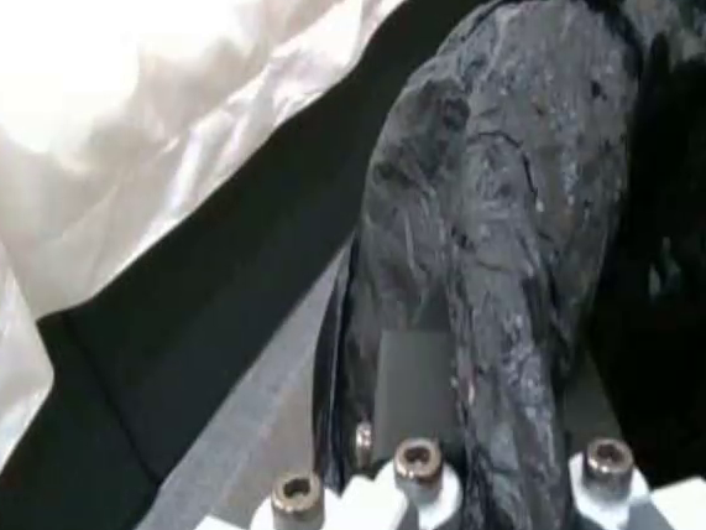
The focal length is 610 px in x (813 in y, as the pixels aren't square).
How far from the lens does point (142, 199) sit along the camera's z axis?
32.5 cm

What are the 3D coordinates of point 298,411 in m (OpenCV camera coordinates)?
(-0.042, 0.087, 0.475)

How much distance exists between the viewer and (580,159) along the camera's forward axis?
11.3cm

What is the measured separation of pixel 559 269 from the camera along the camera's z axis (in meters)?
0.11

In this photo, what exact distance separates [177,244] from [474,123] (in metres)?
0.31

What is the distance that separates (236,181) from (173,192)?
0.09 metres

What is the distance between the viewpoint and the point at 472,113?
12.1 cm

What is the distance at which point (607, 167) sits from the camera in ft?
0.38

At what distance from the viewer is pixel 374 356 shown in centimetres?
13.7

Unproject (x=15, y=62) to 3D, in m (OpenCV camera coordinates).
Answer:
(-0.131, -0.059, 0.252)

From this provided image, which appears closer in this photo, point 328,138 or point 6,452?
point 6,452

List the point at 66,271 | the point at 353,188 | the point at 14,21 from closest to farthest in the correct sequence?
the point at 14,21, the point at 66,271, the point at 353,188

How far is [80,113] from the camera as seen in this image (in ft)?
0.91

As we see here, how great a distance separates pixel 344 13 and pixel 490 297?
384 millimetres

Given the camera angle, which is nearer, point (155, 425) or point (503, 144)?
point (503, 144)

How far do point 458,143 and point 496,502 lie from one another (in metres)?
0.06

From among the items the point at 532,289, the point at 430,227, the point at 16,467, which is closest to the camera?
the point at 532,289

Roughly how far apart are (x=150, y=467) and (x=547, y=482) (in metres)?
0.37

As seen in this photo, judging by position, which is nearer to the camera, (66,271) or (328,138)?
(66,271)

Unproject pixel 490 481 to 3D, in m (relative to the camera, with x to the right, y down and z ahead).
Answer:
(0.021, 0.025, 0.088)

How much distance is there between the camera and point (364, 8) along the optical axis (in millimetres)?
481

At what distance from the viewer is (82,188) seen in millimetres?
284

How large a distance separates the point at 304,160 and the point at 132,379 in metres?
0.18
